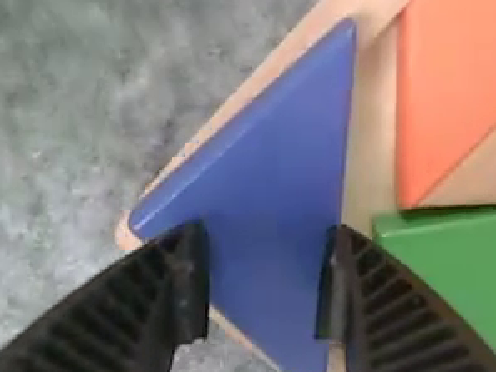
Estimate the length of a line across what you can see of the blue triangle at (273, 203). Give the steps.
Physical size ≈ 3.3 cm
Opposite edges: (152, 191), (342, 210)
Size in the image = √((342 − 152)² + (210 − 191)²) = 191 px
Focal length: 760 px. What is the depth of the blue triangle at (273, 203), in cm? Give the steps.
Depth = focal length × physical size ÷ size in the image = 760 × 3.3 ÷ 191 = 13.1 cm
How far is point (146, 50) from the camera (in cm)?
13.1
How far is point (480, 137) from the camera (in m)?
0.13
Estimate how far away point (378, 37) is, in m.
0.13
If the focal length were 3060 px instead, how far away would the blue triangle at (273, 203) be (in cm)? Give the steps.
Depth = focal length × physical size ÷ size in the image = 3060 × 3.3 ÷ 191 = 52.9 cm
